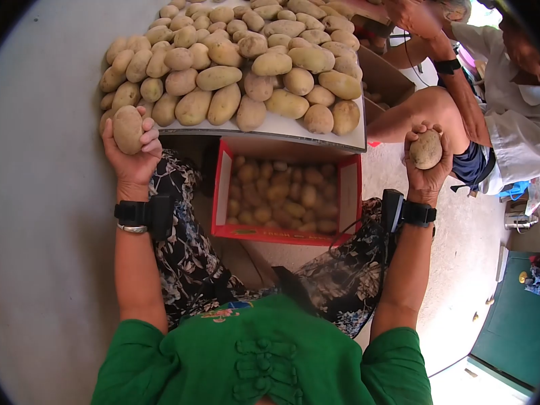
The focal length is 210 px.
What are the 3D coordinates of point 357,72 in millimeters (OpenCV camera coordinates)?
(188, -286, 357)

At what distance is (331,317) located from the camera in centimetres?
33.9

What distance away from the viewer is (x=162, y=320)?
0.796 feet

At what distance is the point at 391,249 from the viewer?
12.64 inches

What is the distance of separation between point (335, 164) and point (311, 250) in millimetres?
323

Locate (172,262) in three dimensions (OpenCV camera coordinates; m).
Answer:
(-0.168, 0.102, 0.321)

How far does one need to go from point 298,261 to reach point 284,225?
19.6 centimetres

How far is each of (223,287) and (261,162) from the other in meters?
0.44

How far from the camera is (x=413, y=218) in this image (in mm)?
274

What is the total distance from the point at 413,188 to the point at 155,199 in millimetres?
395

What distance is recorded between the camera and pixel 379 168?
806 mm

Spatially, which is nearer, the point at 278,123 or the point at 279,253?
the point at 278,123

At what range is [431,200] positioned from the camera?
0.26m

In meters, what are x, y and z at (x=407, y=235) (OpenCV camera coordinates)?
(0.222, 0.050, 0.280)

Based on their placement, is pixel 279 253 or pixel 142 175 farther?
pixel 279 253

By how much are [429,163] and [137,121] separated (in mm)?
401

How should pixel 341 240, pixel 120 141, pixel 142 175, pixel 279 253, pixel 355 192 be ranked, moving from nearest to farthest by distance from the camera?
pixel 120 141 < pixel 142 175 < pixel 341 240 < pixel 355 192 < pixel 279 253

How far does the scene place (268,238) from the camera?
1.703 ft

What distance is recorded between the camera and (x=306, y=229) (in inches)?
24.97

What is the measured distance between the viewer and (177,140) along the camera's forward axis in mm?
671

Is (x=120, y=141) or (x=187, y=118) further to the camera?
(x=187, y=118)

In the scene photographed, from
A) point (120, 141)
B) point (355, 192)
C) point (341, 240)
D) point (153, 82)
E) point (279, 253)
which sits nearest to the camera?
point (120, 141)

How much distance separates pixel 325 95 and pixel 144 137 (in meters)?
0.32
